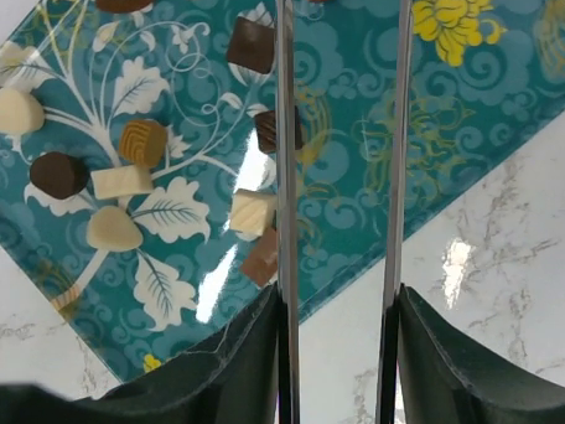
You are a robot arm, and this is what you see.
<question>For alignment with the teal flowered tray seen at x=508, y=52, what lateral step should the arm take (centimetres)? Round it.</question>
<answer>10 cm right</answer>
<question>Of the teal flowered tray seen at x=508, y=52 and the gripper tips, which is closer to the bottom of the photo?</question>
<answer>The gripper tips</answer>
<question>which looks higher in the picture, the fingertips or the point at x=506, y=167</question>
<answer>The point at x=506, y=167</answer>
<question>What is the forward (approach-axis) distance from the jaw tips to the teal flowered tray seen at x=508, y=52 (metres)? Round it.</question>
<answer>About 0.18 m</answer>
